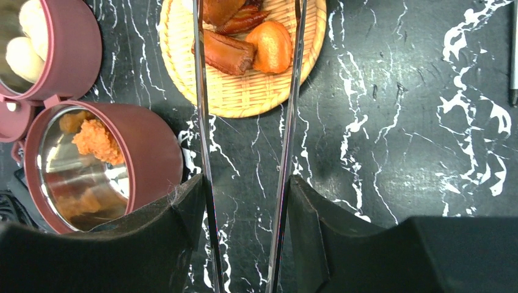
[request] Moving the food at (272, 46) horizontally to reach the open lunch box bowl at (153, 152): right or left?
[reply] Left
[request] Would the fingertips undershoot the open lunch box bowl at (153, 152) if the gripper advanced 3.4 cm?
[reply] Yes
[request] If we drive the gripper forward 8 cm, do the fingertips stop short of the point where they'd be even with the wicker plate at (244, 97)?
[reply] Yes
[request] To bring the open lunch box bowl at (153, 152) to the wicker plate at (244, 97), is the motion to the right or to the left in the image?
[reply] Right
[request] With the food at (272, 46) as the fixed target, is the wicker plate at (244, 97) moved down or up in the image?
[reply] Up
